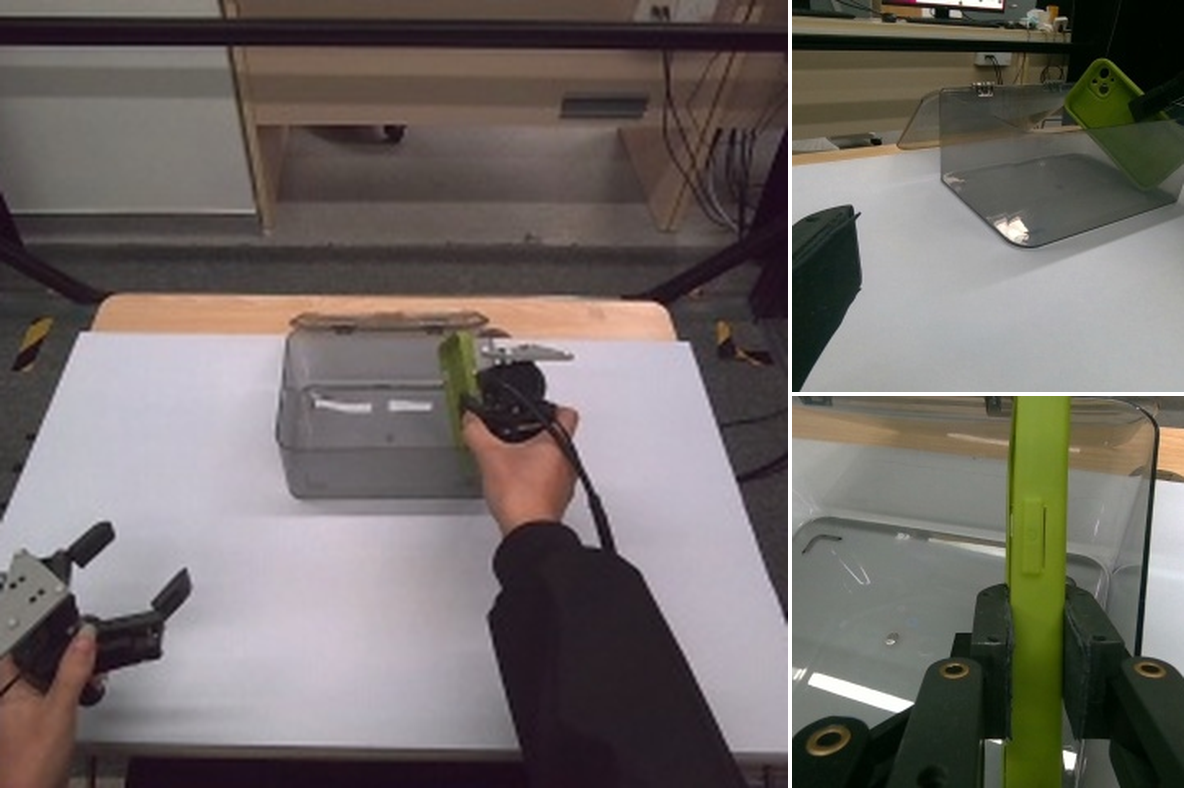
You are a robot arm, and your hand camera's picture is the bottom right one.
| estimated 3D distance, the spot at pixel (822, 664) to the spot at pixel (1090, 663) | 18cm |
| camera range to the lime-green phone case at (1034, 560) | 8cm |
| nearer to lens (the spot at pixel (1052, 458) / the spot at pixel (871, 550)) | the spot at pixel (1052, 458) |
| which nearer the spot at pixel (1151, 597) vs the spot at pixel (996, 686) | the spot at pixel (996, 686) |
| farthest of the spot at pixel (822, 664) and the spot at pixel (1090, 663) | the spot at pixel (822, 664) |
